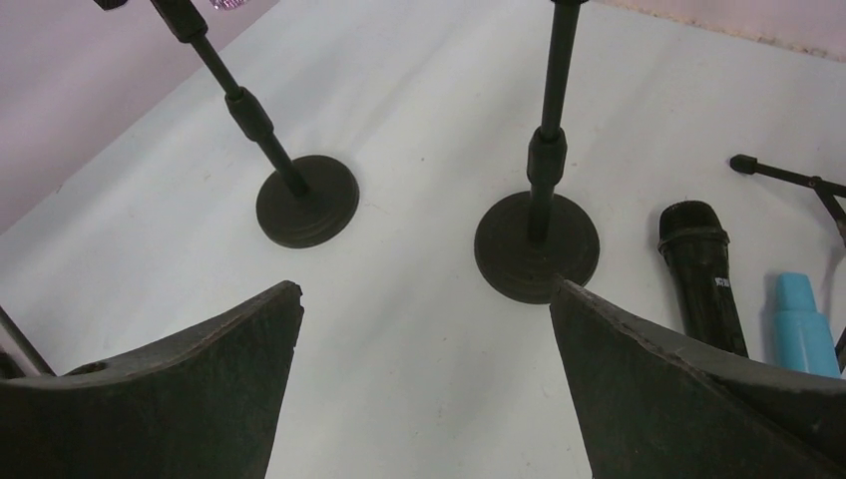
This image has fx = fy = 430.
The gap from the gripper tips to the black microphone at column 703, row 274 is around 26.9cm.
The sideways correction needed to align the end effector with the teal microphone at column 802, row 325 is 26.8cm to the right.
The gripper's remaining advance to be level with the teal microphone at column 802, row 325 is 6.4cm.
